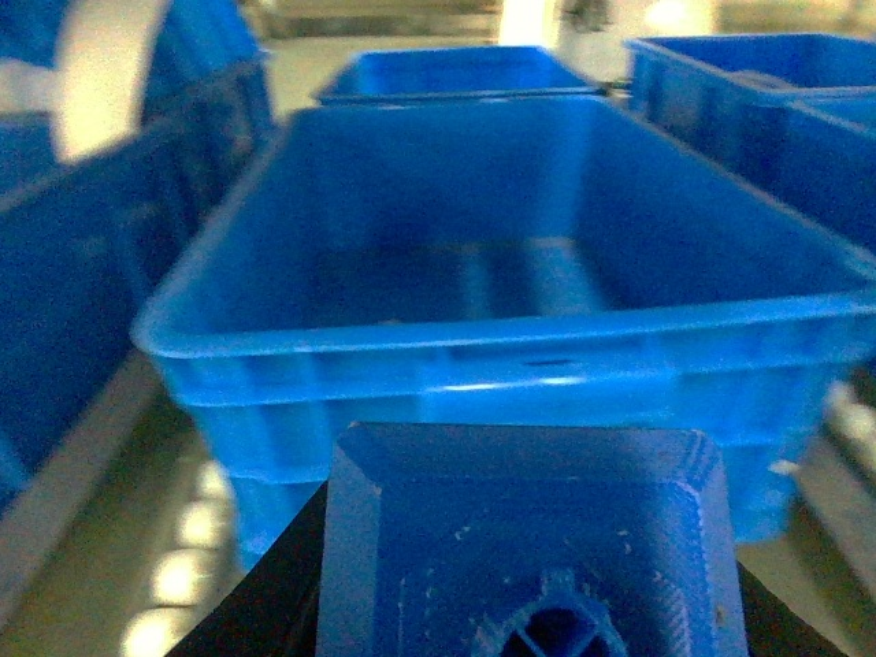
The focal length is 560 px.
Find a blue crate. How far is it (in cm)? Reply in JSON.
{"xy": [534, 260], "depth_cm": 59.3}
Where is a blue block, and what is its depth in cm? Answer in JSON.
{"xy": [485, 541], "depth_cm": 5.9}
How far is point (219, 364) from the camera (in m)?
0.207
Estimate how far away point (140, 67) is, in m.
0.470
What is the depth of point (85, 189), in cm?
40.3
